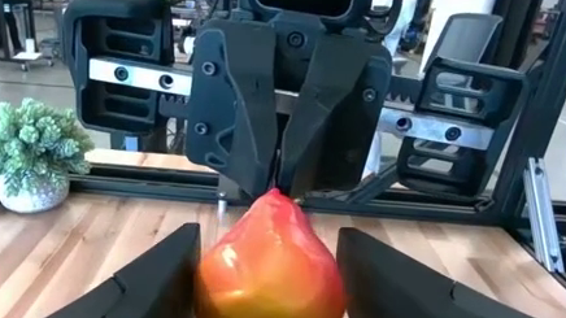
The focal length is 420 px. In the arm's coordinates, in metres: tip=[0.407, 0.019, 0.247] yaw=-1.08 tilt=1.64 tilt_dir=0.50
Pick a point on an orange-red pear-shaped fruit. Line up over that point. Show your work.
Orange-red pear-shaped fruit: at (269, 281)
Going straight down, the gripper lands at: (271, 251)
Gap right in the picture: about -0.003 m
Gap up in the picture: about -0.025 m
Picture right, in the arm's axes = (cos(yaw), sin(yaw)) = (cos(-1.08), sin(-1.08)) = (0.471, -0.882)
Picture up, in the arm's axes = (-sin(yaw), cos(yaw)) = (0.882, 0.471)
Move = gap right * picture right + gap up * picture up = -0.003 * (0.471, -0.882) + (-0.025) * (0.882, 0.471) = (-0.023, -0.009) m
Goal = tip + move = (0.407, 0.019) + (-0.023, -0.009) = (0.384, 0.010) m
Distance to move = sqrt((-0.023)^2 + (-0.009)^2) = 0.025 m
Lined up before the move (within 0.02 m)? 0.025 >= 0.02, so no
